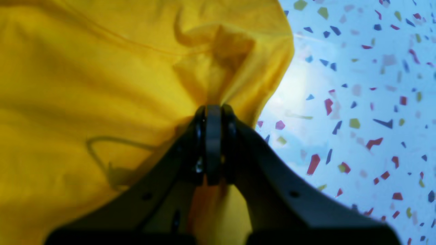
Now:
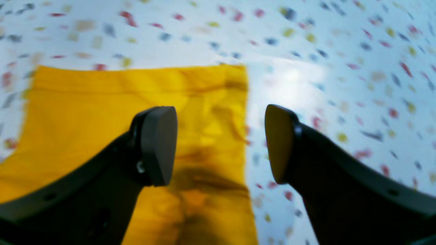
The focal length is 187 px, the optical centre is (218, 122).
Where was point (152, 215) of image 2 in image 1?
hidden
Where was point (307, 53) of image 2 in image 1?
[320, 29]
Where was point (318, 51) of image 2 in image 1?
[332, 28]
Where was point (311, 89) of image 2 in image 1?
[323, 69]
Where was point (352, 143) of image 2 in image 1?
[363, 130]
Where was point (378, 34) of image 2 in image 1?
[391, 17]
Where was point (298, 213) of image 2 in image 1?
hidden
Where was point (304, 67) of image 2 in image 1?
[317, 44]
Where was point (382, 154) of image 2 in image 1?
[392, 143]
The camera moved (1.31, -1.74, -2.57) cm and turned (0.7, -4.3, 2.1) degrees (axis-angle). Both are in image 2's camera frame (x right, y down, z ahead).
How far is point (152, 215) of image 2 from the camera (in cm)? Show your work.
Same point in image 1: hidden, so can't triangulate
Estimated depth: about 16.5 cm
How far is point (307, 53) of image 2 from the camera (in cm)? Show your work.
Same point in image 1: (320, 29)
Lens distortion: small
Without the rotation = (320, 29) rotated by (-0.7, 4.3, -2.1) degrees = (335, 24)
Parallax in y = 24 - 53 = -29 px
Pixels from centre = 24 - 122 = -98 px
Depth = (focal length * move down - pixels from centre * move ahead) / parallax = (187 * (-1.74) - (-98) * (-2.57)) / (-29) = (-325.38 - 251.86) / (-29) = -577.24 / (-29) = 19.9 cm
